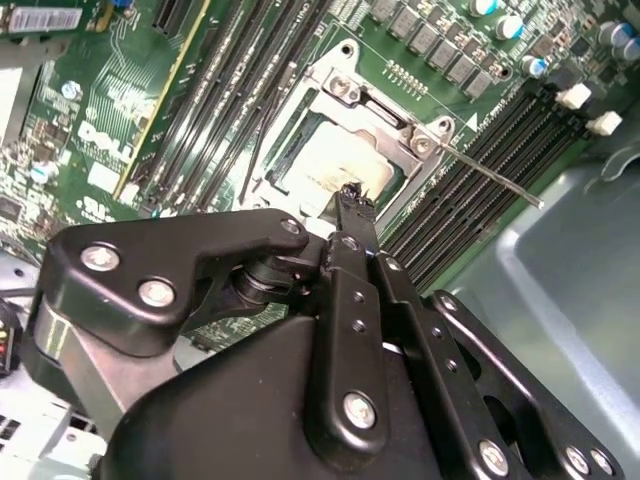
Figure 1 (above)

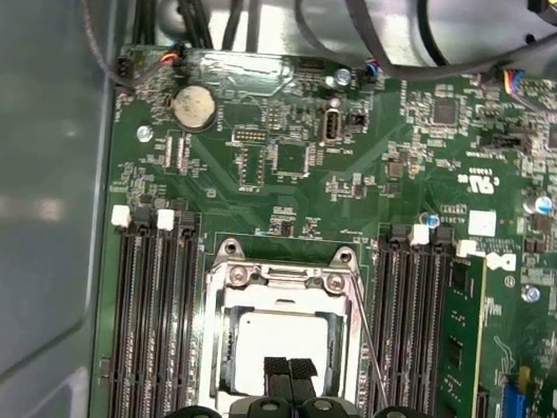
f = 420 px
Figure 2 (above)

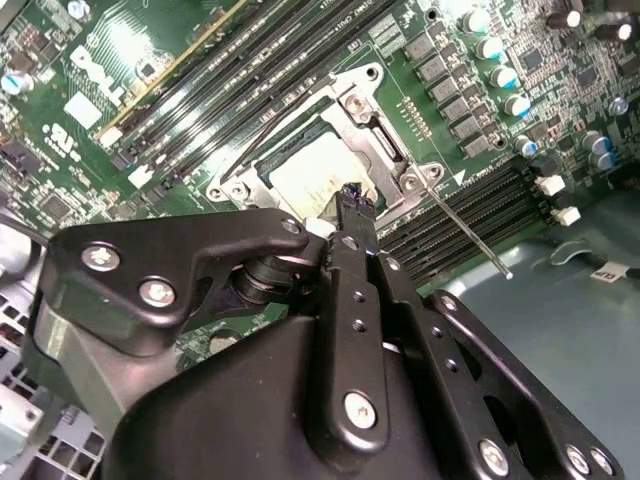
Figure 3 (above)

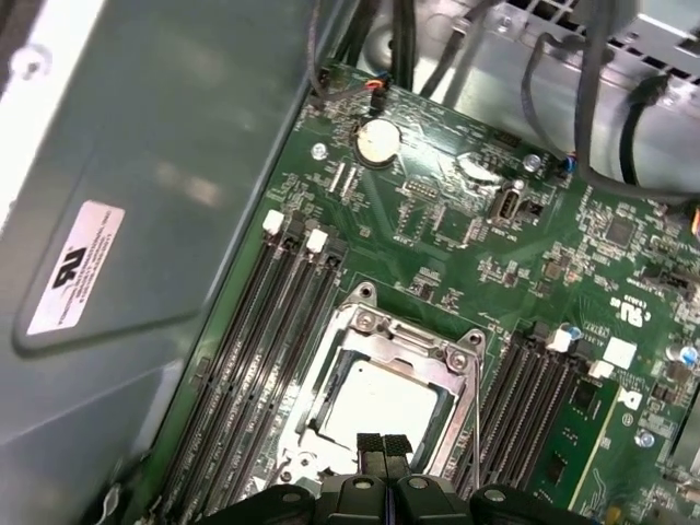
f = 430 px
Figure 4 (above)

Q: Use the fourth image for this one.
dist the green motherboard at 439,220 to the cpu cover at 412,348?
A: 6.1 cm.
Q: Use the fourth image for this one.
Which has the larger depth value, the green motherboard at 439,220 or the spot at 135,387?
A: The green motherboard at 439,220.
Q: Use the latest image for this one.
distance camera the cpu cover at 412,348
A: 19.7 cm.
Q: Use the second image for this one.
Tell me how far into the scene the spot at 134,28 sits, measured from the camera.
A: 21.2 cm.
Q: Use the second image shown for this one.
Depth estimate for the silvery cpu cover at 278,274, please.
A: 19.7 cm.
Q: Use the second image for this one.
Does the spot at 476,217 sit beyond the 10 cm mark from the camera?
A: Yep.
